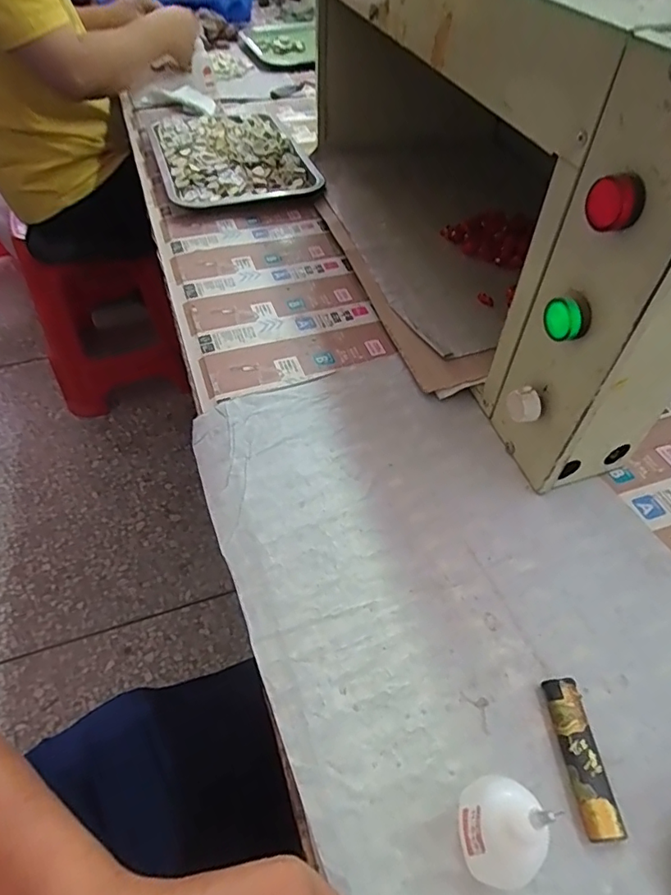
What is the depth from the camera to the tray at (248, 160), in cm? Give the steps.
Edge pixels: (165, 190), (318, 169)
True size across the line of sight ≈ 22.6 cm
Apparent size = sqrt((318 - 165)^2 + (190 - 169)^2) = 154 px
Focal length ≈ 530 px
Depth = focal length * true size / apparent size = 530 * 22.6 / 154 = 77.8 cm
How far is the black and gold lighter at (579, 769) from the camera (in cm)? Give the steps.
Edge pixels: (555, 679), (608, 841)
True size across the line of sight ≈ 9.7 cm
Apparent size = sqrt((608 - 555)^2 + (841 - 679)^2) = 170 px
Depth = focal length * true size / apparent size = 530 * 9.7 / 170 = 30.2 cm
